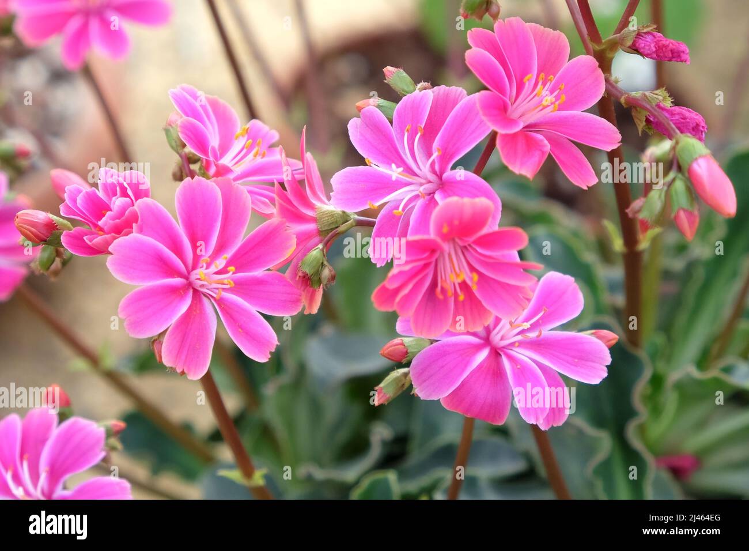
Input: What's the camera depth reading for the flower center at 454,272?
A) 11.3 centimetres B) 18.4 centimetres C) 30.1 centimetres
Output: B) 18.4 centimetres
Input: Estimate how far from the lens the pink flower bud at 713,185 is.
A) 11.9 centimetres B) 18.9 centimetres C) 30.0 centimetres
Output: B) 18.9 centimetres
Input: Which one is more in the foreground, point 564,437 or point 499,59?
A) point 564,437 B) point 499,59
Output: B) point 499,59
